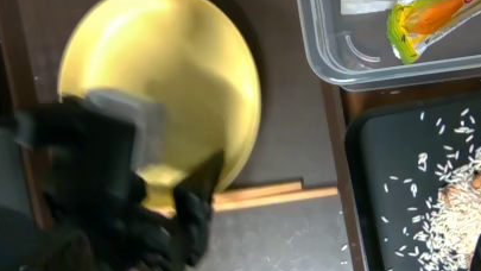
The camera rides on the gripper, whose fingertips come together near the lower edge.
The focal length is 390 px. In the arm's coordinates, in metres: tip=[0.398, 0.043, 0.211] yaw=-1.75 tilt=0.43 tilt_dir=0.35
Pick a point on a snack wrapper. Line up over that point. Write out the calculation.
Snack wrapper: at (429, 13)
Spot straight below the gripper: (339, 156)
Gap right in the image: about 0.060 m
Gap up in the image: about 0.101 m
Image right, in the arm's axes = (cos(yaw), sin(yaw)) = (cos(-1.75), sin(-1.75)) = (-0.178, -0.984)
Image up, in the arm's axes = (-sin(yaw), cos(yaw)) = (0.984, -0.178)
Move = gap right * image right + gap up * image up = 0.060 * (-0.178, -0.984) + 0.101 * (0.984, -0.178) = (0.089, -0.077) m
Target = tip + move = (0.398, 0.043) + (0.089, -0.077) = (0.487, -0.034) m
Length of the move = sqrt(0.089^2 + (-0.077)^2) = 0.118 m
Lined up before moving (within 0.02 m)? 0.118 >= 0.02, so no
